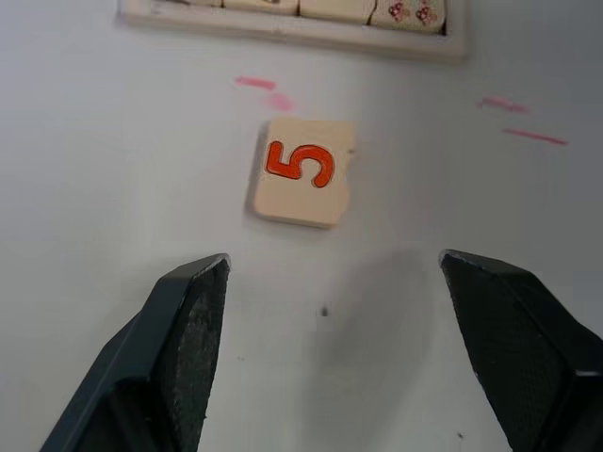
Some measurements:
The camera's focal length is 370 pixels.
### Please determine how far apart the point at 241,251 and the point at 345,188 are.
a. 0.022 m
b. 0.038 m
b

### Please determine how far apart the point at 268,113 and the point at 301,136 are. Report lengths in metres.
0.015 m.

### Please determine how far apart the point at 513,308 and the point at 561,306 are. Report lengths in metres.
0.008 m.

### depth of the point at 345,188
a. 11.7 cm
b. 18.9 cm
a

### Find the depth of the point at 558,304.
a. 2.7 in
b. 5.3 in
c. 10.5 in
a

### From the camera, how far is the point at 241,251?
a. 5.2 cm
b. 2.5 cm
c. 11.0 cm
c

